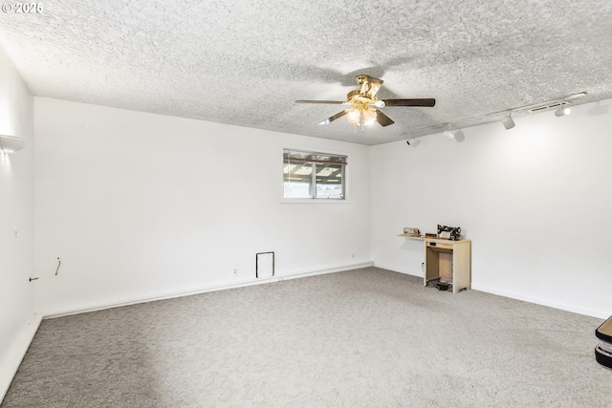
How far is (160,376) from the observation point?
7.60ft

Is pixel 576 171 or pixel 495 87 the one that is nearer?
pixel 495 87

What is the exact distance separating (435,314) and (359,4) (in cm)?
332

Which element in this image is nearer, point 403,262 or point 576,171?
point 576,171

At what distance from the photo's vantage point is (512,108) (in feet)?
12.8

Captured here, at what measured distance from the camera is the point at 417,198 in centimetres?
572

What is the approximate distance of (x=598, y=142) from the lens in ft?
12.0

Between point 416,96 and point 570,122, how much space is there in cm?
208

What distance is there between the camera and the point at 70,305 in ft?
12.0

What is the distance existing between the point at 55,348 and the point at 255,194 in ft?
10.2

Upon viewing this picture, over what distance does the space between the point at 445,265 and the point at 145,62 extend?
5125 millimetres

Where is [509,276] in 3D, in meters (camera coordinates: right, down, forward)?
(2.93, 1.05, 4.44)

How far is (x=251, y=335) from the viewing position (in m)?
3.05

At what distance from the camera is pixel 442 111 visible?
13.4 ft

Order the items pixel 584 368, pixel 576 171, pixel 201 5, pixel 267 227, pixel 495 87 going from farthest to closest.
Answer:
pixel 267 227 > pixel 576 171 > pixel 495 87 > pixel 584 368 > pixel 201 5

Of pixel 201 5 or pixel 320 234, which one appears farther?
pixel 320 234

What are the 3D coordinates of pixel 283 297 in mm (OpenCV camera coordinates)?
(-315, 1312, 4316)

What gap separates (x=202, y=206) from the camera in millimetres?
4602

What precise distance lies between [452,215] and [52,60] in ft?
18.0

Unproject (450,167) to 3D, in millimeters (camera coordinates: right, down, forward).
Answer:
(2444, -613, 5199)

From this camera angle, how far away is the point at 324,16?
2.00m

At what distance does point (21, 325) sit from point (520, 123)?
6.28 metres

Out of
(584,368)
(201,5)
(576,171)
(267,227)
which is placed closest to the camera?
(201,5)
